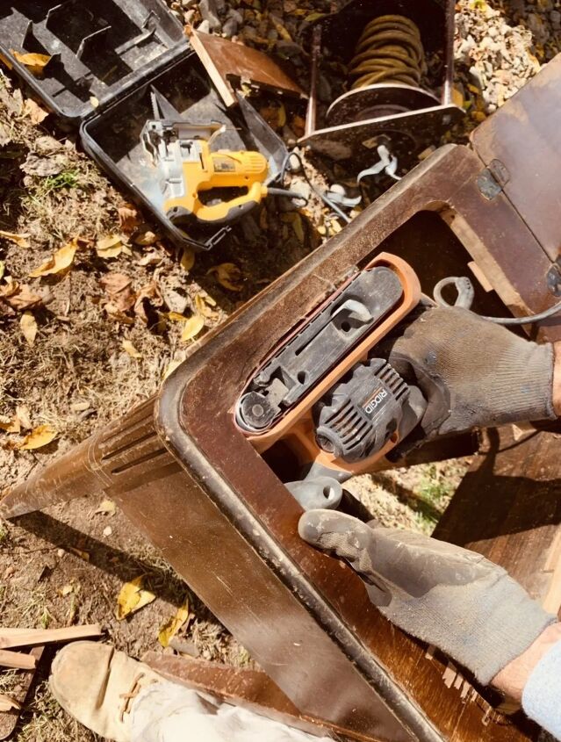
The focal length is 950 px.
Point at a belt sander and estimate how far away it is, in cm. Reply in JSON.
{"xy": [336, 385], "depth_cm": 109.8}
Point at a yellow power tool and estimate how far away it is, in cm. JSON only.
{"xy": [203, 172], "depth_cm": 144.1}
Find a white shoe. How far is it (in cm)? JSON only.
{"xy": [99, 687], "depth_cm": 139.0}
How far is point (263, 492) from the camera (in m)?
1.010
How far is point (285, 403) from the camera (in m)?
1.043
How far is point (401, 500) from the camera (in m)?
1.659
